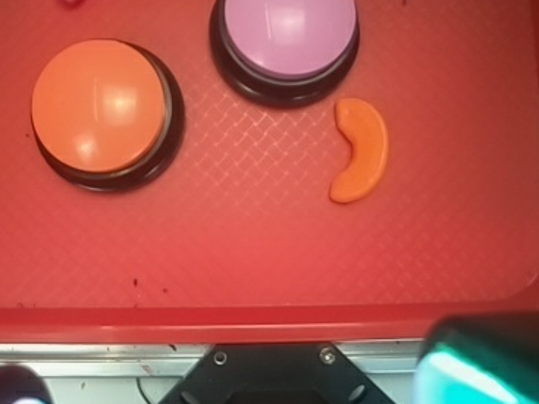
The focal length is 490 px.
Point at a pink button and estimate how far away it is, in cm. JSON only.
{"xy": [288, 22], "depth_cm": 25.4}
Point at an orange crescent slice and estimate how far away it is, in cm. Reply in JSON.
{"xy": [359, 150], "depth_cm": 28.0}
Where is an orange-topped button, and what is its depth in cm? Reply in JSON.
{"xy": [103, 112], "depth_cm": 25.2}
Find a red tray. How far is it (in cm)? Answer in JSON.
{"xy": [235, 304], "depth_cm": 28.4}
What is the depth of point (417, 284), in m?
0.288
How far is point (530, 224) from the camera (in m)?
0.293
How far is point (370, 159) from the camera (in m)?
0.277
